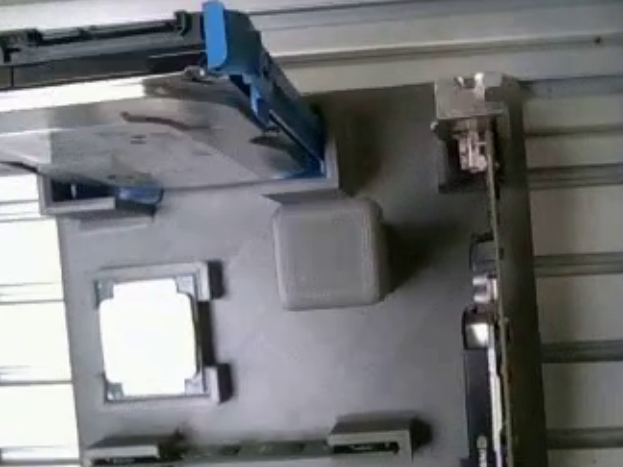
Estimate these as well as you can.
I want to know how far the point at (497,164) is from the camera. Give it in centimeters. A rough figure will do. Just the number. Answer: 28
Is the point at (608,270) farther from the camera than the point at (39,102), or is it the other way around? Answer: point at (608,270)
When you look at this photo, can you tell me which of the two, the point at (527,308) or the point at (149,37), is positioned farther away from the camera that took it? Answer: point at (527,308)
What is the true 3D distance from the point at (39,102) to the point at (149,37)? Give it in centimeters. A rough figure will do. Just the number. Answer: 4
